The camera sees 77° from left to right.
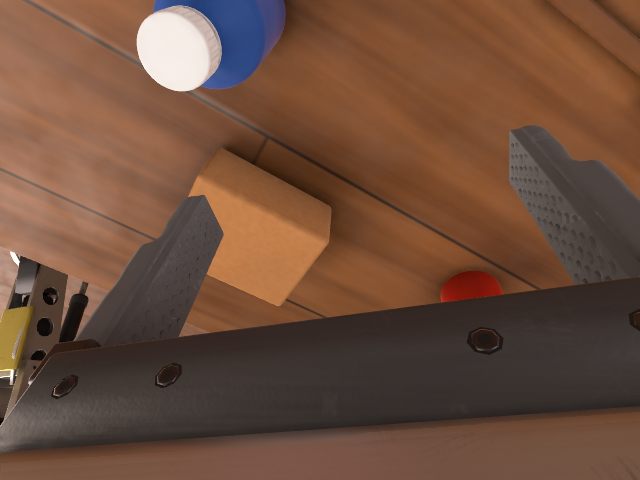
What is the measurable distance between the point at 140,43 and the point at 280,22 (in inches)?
4.01

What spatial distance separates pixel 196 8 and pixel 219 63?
0.079ft

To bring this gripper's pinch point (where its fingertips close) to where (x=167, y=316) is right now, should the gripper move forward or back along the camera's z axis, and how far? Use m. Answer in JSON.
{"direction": "back", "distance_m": 0.032}

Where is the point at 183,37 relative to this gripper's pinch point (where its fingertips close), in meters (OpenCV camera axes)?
(-0.061, -0.054, -0.005)

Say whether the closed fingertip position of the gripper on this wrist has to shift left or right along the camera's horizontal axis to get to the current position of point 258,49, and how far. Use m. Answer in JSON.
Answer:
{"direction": "left", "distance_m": 0.040}

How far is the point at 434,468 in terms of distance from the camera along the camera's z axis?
45 millimetres

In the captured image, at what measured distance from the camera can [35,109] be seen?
0.293 meters

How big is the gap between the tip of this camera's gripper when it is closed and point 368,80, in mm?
144

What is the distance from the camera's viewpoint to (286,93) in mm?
274

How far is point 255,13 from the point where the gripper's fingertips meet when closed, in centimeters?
9.3

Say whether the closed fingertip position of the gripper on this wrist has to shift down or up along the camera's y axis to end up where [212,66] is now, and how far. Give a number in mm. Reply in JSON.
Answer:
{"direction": "up", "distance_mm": 47}

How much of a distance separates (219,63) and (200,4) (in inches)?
1.00

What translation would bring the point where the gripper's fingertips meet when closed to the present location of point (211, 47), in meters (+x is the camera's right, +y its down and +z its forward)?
(-0.052, -0.052, -0.001)

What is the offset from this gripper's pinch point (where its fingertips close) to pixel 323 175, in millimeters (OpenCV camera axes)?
(-9, -30, 157)

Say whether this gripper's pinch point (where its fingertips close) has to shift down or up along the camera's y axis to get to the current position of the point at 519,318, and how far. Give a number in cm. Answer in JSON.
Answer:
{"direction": "down", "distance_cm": 3.1}

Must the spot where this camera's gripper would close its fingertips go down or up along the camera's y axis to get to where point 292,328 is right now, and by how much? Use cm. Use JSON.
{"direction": "down", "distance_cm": 3.5}

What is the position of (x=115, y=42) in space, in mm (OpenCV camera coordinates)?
(-133, -128, 262)

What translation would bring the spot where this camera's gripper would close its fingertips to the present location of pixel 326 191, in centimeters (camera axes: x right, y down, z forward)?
(-0.6, -1.8, 16.6)

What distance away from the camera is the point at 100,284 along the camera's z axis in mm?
395

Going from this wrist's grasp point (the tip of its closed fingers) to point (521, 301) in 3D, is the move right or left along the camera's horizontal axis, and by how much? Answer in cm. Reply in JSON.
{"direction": "right", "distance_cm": 1.9}
